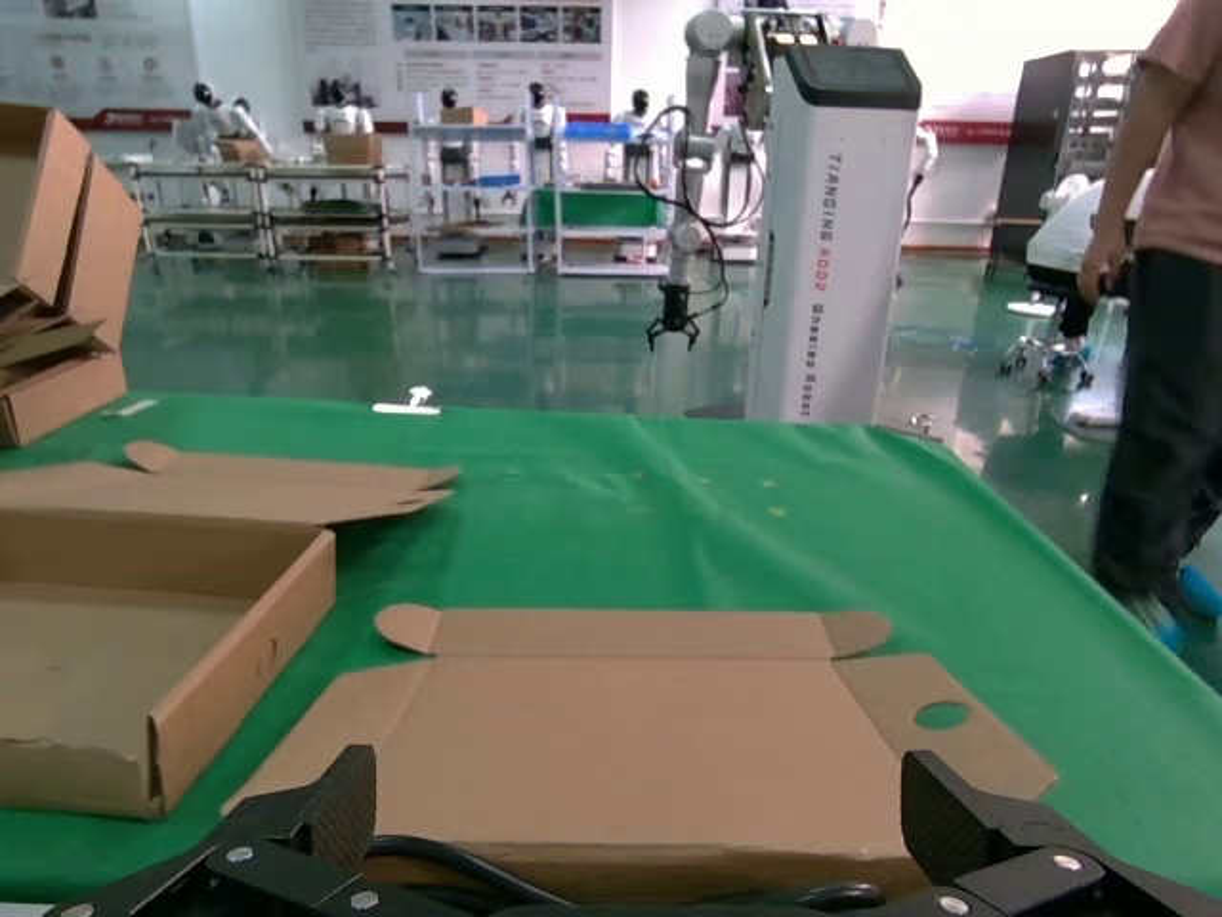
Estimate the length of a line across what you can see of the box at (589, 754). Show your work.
Physical span ≈ 33.9 cm
Endpoints: (278, 750), (1042, 760)
Span in pixels = √((1042 − 278)² + (760 − 750)²) = 764 px
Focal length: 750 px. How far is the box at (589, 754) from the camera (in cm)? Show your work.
Distance from the camera = focal length × physical span / span in pixels = 750 × 33.9 / 764 = 33.3 cm
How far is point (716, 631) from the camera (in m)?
0.472
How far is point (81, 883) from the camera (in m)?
0.307
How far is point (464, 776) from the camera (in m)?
0.316
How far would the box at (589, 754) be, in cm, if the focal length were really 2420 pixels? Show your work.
Distance from the camera = focal length × physical span / span in pixels = 2420 × 33.9 / 764 = 107.4 cm
